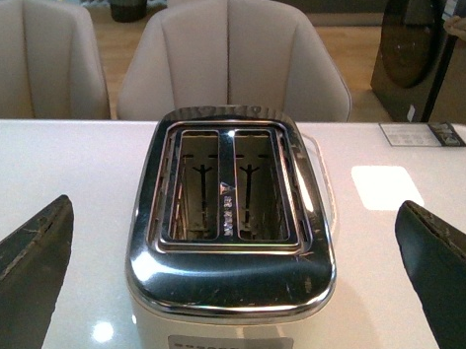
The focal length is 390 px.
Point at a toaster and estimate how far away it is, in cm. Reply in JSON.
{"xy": [231, 262], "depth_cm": 27.7}
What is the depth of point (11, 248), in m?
0.077
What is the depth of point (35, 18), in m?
0.957
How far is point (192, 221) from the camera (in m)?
0.462
